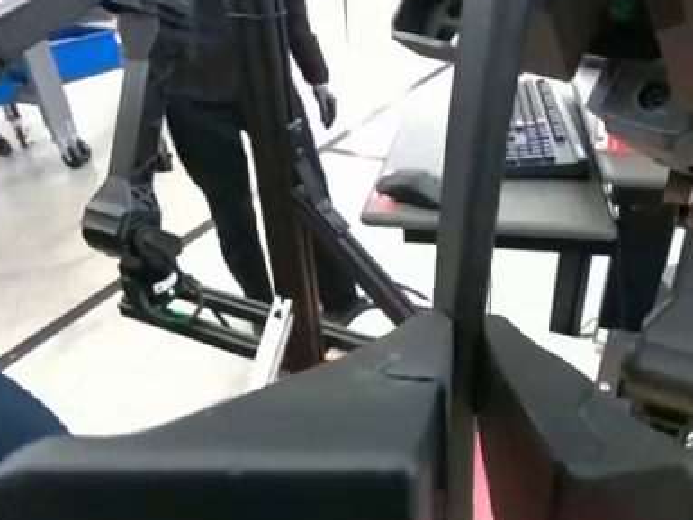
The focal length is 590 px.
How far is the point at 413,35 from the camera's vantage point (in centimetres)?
17.6

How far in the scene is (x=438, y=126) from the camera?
107.8 centimetres

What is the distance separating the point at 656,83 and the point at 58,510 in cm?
14.8

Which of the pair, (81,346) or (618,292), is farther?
(81,346)

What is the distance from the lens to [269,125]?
1.654ft

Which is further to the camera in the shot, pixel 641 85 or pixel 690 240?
pixel 690 240

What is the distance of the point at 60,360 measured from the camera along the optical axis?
202.5 centimetres

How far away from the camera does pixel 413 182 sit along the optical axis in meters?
0.848

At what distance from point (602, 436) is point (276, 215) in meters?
0.504

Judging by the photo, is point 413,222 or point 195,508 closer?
point 195,508

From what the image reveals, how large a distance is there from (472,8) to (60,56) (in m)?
3.458

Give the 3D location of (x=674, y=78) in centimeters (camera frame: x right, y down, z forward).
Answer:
(6.1, -3.4, 10.3)

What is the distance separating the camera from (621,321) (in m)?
0.838

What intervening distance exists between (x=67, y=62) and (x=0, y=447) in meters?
2.800

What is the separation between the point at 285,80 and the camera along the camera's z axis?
0.490 metres

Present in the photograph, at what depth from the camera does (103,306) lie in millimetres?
2250

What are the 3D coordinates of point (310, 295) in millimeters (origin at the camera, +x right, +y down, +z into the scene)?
(-35, 36, 607)

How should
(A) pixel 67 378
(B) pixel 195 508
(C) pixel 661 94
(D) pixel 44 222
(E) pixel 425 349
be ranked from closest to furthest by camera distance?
1. (B) pixel 195 508
2. (E) pixel 425 349
3. (C) pixel 661 94
4. (A) pixel 67 378
5. (D) pixel 44 222

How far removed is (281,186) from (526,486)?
48.0 cm

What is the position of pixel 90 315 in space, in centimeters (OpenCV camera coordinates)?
(-91.0, 19.8, 221.3)

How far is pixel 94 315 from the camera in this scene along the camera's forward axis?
2211 mm

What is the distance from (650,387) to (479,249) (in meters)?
0.421

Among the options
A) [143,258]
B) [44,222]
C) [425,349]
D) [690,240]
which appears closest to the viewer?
[425,349]
